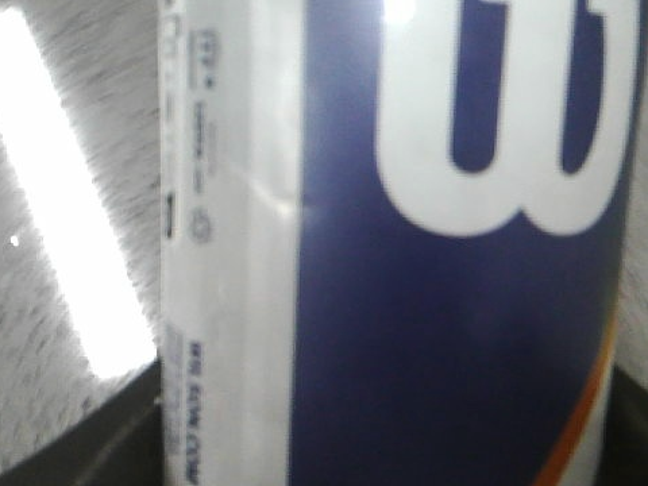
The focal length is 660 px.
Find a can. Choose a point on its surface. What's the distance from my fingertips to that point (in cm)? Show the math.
Where the fingertips would meet: pixel (393, 393), depth ≈ 11.7 cm
Can: pixel (408, 242), depth ≈ 6.6 cm
Ahead = object depth - fingertip depth = 6.6 - 11.7 = -5.1 cm
Right of the fingertips ≈ 0.0 cm
Down from the fingertips ≈ -2.9 cm
Total distance = √(ahead² + right² + down²) = √((-5.1)² + 0.0² + (-2.9)²) = 5.9 cm
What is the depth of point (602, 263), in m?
0.08
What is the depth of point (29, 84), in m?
0.23
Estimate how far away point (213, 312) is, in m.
0.07
